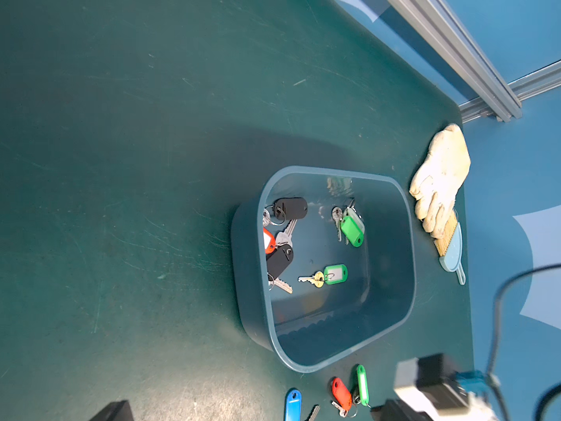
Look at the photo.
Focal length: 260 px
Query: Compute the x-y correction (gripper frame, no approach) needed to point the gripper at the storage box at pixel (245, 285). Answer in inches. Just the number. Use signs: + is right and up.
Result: [-0.4, -1.7]
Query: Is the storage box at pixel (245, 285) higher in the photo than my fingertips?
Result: yes
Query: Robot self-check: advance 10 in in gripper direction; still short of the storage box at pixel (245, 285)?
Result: no
